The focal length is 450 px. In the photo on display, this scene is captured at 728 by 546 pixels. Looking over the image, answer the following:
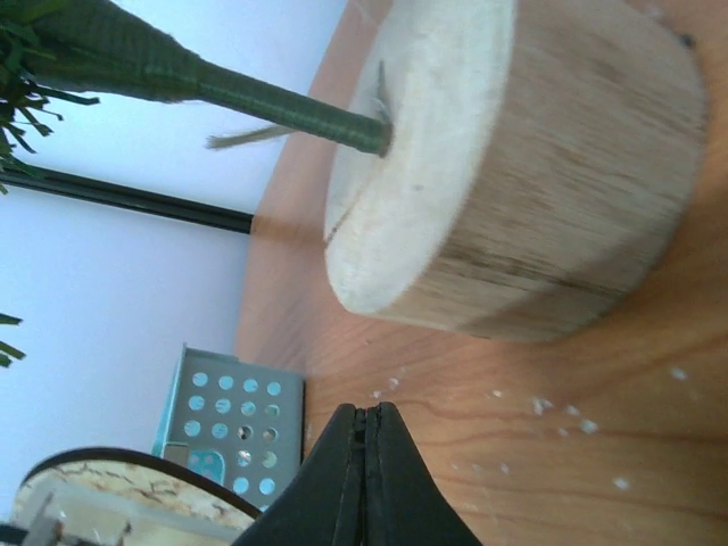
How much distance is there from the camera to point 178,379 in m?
0.26

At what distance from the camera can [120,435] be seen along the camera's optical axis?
25.31 inches

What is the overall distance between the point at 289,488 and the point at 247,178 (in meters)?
0.70

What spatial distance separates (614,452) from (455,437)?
0.190 feet

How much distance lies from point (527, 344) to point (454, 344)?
35 mm

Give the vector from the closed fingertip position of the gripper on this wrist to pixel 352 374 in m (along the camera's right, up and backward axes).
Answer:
(-0.007, -0.022, -0.138)

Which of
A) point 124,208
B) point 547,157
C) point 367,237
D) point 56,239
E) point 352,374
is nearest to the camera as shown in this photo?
point 547,157

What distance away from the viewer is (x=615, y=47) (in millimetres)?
83

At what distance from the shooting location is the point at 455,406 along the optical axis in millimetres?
147

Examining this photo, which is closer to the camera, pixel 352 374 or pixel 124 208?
pixel 352 374

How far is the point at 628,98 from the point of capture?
0.08 meters

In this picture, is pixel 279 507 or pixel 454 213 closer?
pixel 279 507

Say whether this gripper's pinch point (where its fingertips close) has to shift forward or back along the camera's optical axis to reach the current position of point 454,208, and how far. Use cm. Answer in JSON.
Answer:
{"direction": "back", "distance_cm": 1.8}

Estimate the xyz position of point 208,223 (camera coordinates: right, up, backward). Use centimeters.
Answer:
(-27.9, 8.5, -80.3)

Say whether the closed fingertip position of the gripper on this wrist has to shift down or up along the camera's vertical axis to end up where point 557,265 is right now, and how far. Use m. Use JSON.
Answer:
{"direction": "up", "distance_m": 0.034}

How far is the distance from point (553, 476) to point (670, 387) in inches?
1.45

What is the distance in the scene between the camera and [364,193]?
12.1 centimetres

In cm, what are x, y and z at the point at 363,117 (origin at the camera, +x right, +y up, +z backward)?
(0.0, 3.8, -11.1)

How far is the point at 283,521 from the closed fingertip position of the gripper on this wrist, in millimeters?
44

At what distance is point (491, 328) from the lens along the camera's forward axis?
10.6cm

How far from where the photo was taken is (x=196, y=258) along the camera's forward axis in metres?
0.79

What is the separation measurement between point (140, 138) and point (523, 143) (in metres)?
0.68

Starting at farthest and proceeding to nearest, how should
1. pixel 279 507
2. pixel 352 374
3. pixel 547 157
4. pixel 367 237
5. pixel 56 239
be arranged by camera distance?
pixel 56 239 > pixel 352 374 > pixel 367 237 > pixel 547 157 > pixel 279 507

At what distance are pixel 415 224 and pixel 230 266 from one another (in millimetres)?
757

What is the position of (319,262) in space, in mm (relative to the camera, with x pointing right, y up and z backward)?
(-33, 6, -333)

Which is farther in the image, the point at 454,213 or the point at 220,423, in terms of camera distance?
the point at 220,423

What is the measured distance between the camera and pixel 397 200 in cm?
10.1
